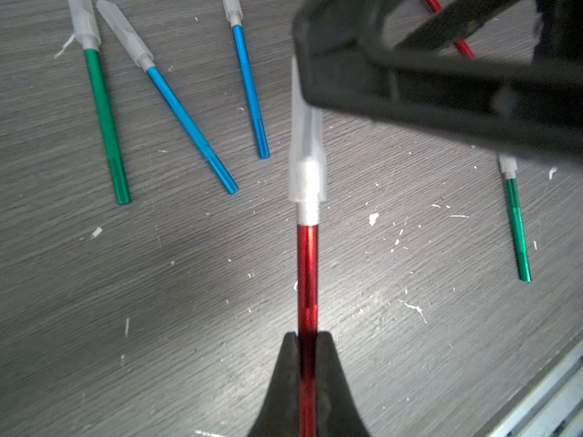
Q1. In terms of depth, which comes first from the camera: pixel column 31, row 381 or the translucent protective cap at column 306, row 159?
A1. The translucent protective cap at column 306, row 159, by the look of it.

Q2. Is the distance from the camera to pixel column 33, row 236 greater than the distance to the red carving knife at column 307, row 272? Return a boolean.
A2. True

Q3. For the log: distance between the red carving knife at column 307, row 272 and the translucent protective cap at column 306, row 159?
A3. The distance is about 3.4 centimetres.

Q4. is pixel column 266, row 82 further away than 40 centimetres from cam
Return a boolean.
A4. False

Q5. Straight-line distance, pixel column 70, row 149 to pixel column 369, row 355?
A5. I get 24.3 centimetres.

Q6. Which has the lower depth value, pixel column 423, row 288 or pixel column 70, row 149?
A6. I'd say pixel column 70, row 149.

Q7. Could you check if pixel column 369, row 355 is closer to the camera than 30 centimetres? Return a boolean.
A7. True

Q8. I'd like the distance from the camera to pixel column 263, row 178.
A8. Approximately 18.2 centimetres.

